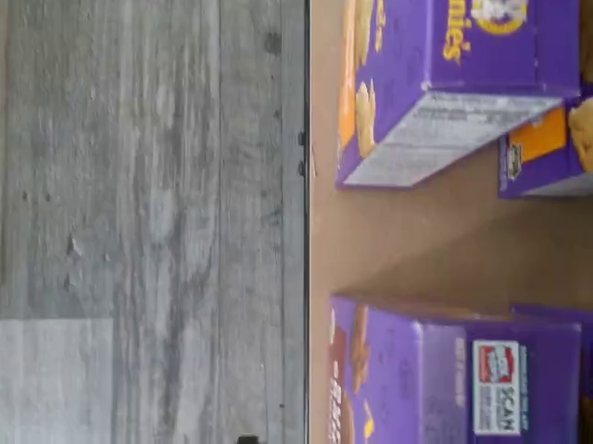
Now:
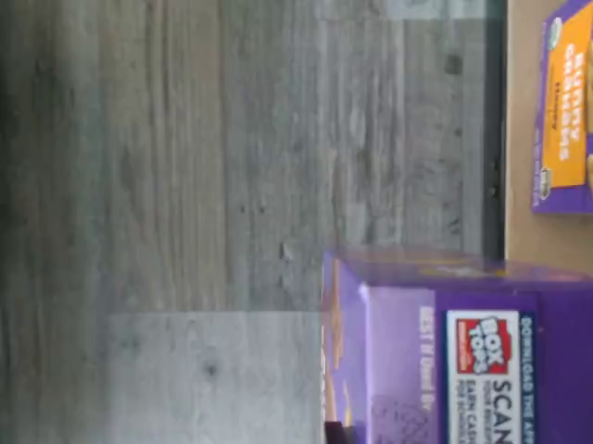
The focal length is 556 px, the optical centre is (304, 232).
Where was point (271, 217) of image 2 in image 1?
[59, 205]
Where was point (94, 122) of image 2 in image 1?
out of view
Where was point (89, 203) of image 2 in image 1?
out of view
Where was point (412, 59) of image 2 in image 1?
[227, 35]
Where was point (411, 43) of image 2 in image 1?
[226, 18]
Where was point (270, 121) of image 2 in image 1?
[62, 95]
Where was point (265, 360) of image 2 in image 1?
[44, 379]
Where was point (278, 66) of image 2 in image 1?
[75, 35]
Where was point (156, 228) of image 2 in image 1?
out of view
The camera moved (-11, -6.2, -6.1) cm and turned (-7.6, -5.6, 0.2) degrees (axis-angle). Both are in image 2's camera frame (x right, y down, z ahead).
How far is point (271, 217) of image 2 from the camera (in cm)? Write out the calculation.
In image 1: (59, 205)
Lens distortion: small
Corrected for the turn = (59, 205) rotated by (7.6, 5.6, -0.2) degrees = (118, 133)
Disparity in x = 118 - 271 = -153 px
Pixels from centre = 118 - 304 = -186 px
Depth = (focal length × move right - pixels from centre × move ahead) / disparity = (556 × (-11) - (-186) × (-6.1)) / (-153) = (-6116 - 1134.6) / (-153) = -7250.6 / (-153) = 47.4 cm
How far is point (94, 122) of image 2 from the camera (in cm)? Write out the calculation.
In image 1: out of view, so can't triangulate
Depth ≈ 48.2 cm
